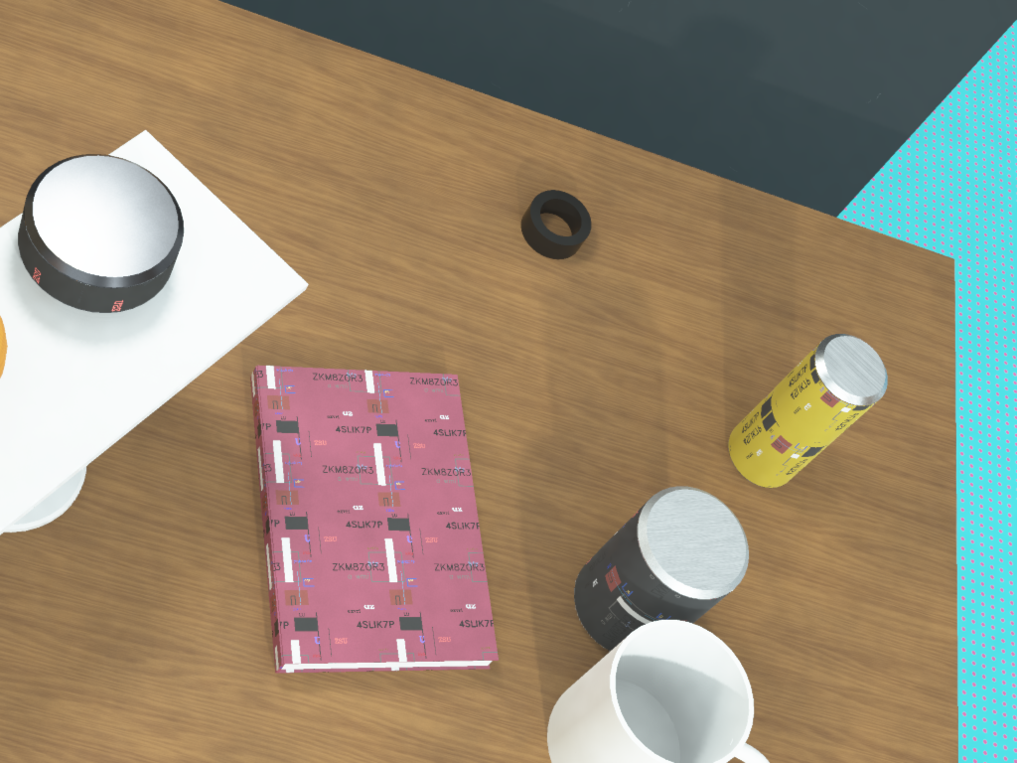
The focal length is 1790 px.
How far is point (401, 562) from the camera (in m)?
1.105
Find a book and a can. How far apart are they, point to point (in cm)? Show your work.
Book: pixel (369, 522), depth ≈ 111.1 cm
Can: pixel (661, 565), depth ≈ 105.9 cm
Offset across the image ≈ 17.8 cm
Depth offset = 111.1 - 105.9 = 5.2 cm
Total distance = √(offset across the image² + depth offset²) = √(17.8² + 5.2²) = 18.5 cm
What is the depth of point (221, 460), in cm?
111.4
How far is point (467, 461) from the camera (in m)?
1.157
